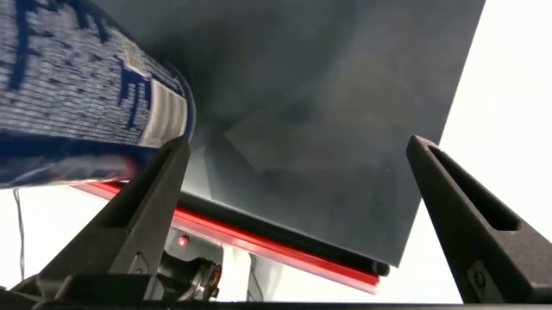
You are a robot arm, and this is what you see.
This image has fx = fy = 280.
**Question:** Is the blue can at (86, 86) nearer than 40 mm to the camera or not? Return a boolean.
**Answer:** false

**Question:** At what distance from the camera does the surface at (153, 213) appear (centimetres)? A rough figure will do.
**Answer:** 9

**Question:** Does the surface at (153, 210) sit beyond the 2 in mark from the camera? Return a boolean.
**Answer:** true

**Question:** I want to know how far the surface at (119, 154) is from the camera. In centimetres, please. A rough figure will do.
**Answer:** 10

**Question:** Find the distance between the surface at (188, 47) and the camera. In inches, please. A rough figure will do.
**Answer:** 6

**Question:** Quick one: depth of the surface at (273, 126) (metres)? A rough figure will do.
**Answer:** 0.15

